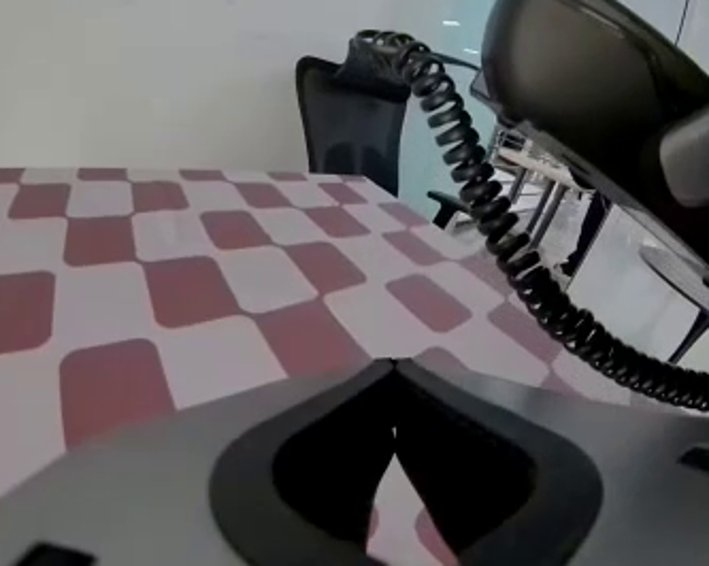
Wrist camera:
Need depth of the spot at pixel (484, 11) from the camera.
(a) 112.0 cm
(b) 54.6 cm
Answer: (a)
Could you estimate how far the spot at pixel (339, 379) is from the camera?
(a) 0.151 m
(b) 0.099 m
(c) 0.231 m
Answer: (b)
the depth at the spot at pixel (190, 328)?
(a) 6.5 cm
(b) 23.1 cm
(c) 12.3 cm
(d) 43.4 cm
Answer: (b)
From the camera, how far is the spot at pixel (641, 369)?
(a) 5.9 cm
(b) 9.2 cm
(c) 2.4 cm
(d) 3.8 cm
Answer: (b)
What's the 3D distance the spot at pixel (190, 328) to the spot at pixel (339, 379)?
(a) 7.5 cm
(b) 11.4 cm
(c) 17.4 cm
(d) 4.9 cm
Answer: (c)
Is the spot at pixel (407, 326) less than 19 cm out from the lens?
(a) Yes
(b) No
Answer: (b)
